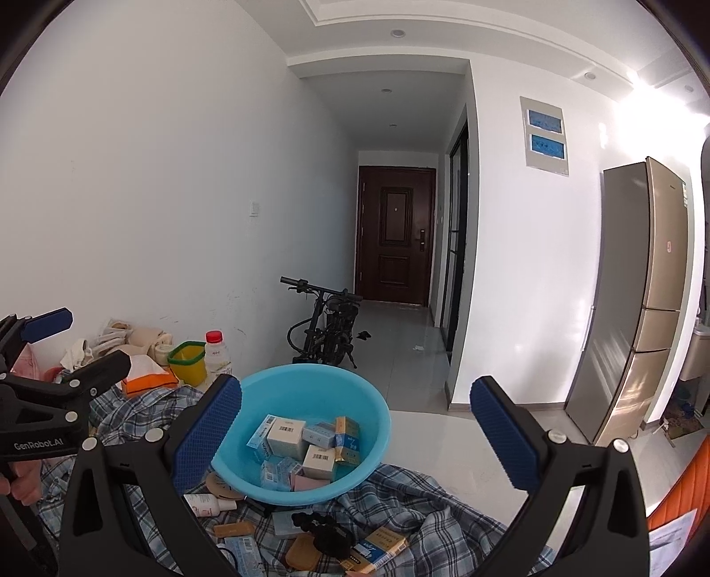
<question>How far from the spot at pixel (229, 101) is the spot at pixel (191, 461)? Give it in meters. Round it.</question>
<answer>About 1.44 meters.</answer>
<question>If you measured straight from the spot at pixel (189, 165) to the spot at pixel (257, 338) with a ruler, what would you get? Give it in meters. Round it.</question>
<answer>Close to 1.05 meters.</answer>
<question>Given the spot at pixel (189, 165) and the spot at pixel (261, 308), return the one farther from the camera.</question>
<answer>The spot at pixel (261, 308), it's more distant.</answer>
<question>I'm wondering how far the spot at pixel (323, 489) is from the spot at pixel (261, 308). Give it in meters. Round it.</question>
<answer>About 1.43 meters apart.</answer>
<question>Give the depth of the spot at pixel (229, 101) relative to the camera. Give it in meters. Round it.</question>
<answer>I'd say 0.96 meters.</answer>
<question>Find which of the spot at pixel (323, 489) and the spot at pixel (257, 338) lies farther from the camera.</question>
<answer>The more distant is the spot at pixel (257, 338).</answer>
<question>The spot at pixel (268, 346) vs the spot at pixel (191, 461), which is nearer the lens?</question>
<answer>The spot at pixel (191, 461) sits closer.</answer>
